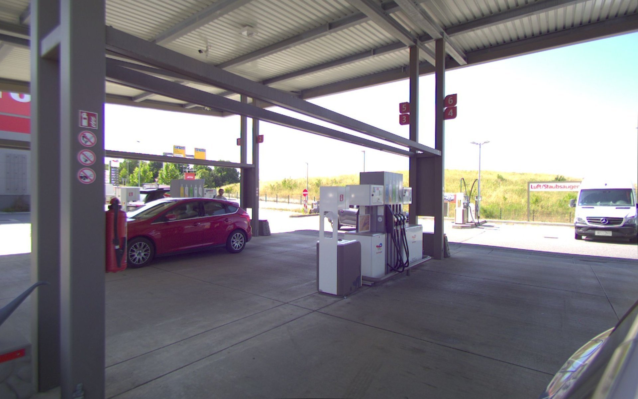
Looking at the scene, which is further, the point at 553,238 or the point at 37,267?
the point at 553,238

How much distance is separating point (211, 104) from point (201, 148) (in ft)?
199

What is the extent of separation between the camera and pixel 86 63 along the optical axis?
2.10 meters

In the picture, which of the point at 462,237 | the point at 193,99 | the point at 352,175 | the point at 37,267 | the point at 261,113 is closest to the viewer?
the point at 193,99

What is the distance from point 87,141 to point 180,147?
60109 millimetres

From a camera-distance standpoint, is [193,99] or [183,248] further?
[183,248]

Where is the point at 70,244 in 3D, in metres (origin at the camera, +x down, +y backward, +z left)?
(0.94, -6.61, 4.90)

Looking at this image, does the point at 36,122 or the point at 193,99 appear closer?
the point at 193,99

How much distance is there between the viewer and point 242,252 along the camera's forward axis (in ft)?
29.8

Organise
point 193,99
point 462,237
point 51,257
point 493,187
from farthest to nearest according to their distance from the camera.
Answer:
point 493,187 > point 462,237 > point 51,257 > point 193,99

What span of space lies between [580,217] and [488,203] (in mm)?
29533

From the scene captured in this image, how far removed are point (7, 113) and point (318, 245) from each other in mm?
24302

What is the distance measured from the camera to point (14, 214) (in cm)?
2107

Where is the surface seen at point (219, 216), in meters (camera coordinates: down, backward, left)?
(0.52, -8.53, 2.48)

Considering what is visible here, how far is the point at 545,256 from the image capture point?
9132mm

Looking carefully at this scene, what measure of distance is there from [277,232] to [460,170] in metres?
59.9

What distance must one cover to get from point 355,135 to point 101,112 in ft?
15.3

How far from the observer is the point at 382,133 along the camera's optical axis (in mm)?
5625

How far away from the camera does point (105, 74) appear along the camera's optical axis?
2212 mm

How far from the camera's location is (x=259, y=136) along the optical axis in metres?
12.6

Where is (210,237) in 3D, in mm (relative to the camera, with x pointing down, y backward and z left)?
(1022, -8293, 2611)

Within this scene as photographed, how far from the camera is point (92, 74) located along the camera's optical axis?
2121 millimetres

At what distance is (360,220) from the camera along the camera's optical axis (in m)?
5.96
